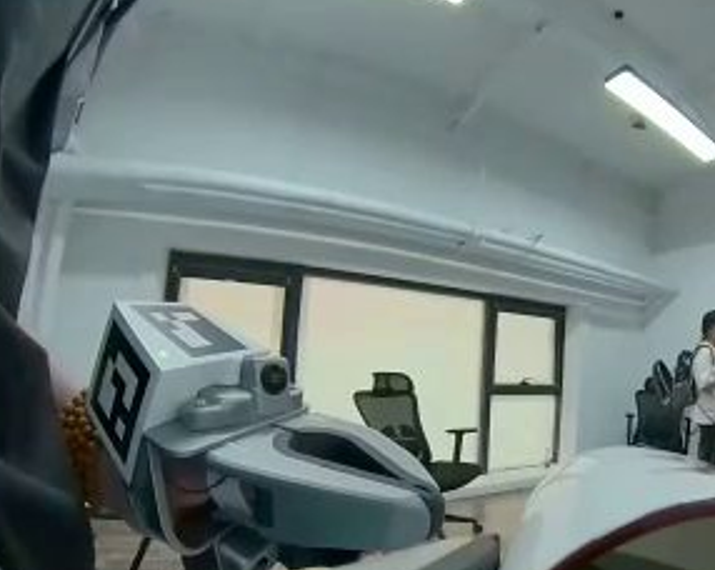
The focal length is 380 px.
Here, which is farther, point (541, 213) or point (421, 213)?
point (541, 213)

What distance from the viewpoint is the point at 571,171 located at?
11.225 feet

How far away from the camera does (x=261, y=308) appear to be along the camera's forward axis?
3118 millimetres

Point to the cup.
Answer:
(656, 541)

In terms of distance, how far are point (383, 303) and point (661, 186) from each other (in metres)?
3.519

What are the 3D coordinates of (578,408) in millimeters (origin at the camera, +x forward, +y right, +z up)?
(3134, 2127, -1210)

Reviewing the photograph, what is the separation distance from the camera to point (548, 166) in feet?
11.045

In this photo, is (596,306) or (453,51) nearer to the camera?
(453,51)

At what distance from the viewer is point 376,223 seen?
2.625 meters

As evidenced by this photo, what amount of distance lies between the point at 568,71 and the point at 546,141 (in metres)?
0.955

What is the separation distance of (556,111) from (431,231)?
67.64 inches

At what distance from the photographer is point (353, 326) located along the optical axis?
320.4cm

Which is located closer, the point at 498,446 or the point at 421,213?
the point at 421,213

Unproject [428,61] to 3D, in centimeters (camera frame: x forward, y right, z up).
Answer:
(286.6, 43.5, 177.0)

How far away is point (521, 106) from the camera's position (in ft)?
10.082

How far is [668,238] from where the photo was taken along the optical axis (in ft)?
10.856

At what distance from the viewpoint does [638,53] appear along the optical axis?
203.8 centimetres

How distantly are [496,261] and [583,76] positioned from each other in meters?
1.688
